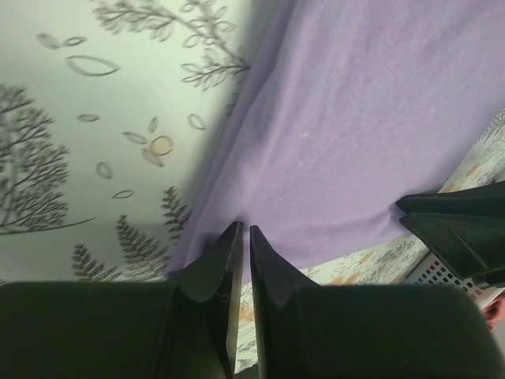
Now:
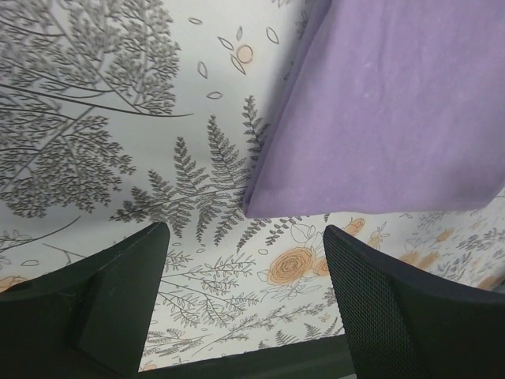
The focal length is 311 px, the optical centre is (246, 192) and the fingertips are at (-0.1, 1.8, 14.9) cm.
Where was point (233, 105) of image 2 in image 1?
[148, 200]
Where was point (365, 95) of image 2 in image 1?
[299, 163]
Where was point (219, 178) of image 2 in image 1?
[136, 272]
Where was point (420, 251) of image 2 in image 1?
[345, 274]
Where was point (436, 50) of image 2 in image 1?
[376, 115]
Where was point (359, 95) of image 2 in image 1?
[292, 164]
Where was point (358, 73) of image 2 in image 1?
[294, 143]
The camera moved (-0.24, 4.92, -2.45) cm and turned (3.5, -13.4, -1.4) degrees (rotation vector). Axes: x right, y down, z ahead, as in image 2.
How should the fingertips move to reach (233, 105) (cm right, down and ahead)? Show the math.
In image 1: (148, 200)
Lens distortion: small
With the camera's turn undone = (148, 200) rotated by (-3.5, 13.4, 1.4) degrees = (223, 217)
Parallax in y = 217 - 105 = 112 px
Pixels from centre = 217 - 192 = 25 px
Depth = (focal length · move down - pixels from centre · move ahead) / parallax = (311 · 4.92 - 25 · (-2.45)) / 112 = (1530.12 - (-61.25)) / 112 = 1591.37 / 112 = 14.2 cm
Right of the camera = (x - centre x) · depth / focal length = (233 - 246) · 14.2 / 311 = -0.6 cm
Down from the camera = (y - centre y) · depth / focal length = (105 - 192) · 14.2 / 311 = -4.0 cm
Offset = (right, down, depth) - fingertips = (-0.6, -4.0, 14.2) - (-0.1, 1.8, 14.9) = (-0.5, -5.8, -0.7) cm
Between the fingers? no
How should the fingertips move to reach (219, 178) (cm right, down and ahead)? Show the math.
In image 1: (136, 272)
Lens distortion: small
With the camera's turn undone = (136, 272) rotated by (-3.5, 13.4, 1.4) degrees = (210, 286)
Parallax in y = 286 - 178 = 108 px
Pixels from centre = 286 - 192 = 94 px
Depth = (focal length · move down - pixels from centre · move ahead) / parallax = (311 · 4.92 - 94 · (-2.45)) / 108 = (1530.12 - (-230.3)) / 108 = 1760.42 / 108 = 16.3 cm
Right of the camera = (x - centre x) · depth / focal length = (219 - 246) · 16.3 / 311 = -1.4 cm
Down from the camera = (y - centre y) · depth / focal length = (178 - 192) · 16.3 / 311 = -0.7 cm
Offset = (right, down, depth) - fingertips = (-1.4, -0.7, 16.3) - (-0.1, 1.8, 14.9) = (-1.3, -2.5, 1.4) cm
Between the fingers? no
